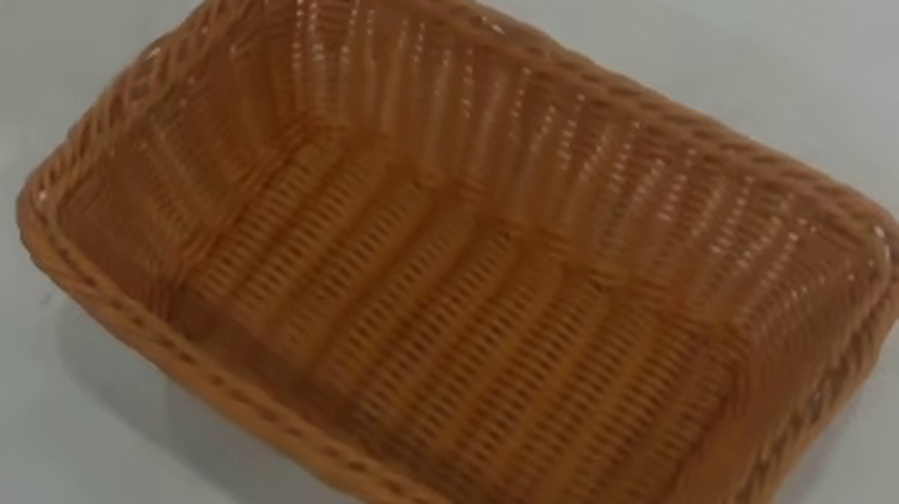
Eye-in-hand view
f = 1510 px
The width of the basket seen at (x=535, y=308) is 29.0 centimetres.
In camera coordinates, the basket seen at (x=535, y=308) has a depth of 63.4 centimetres.
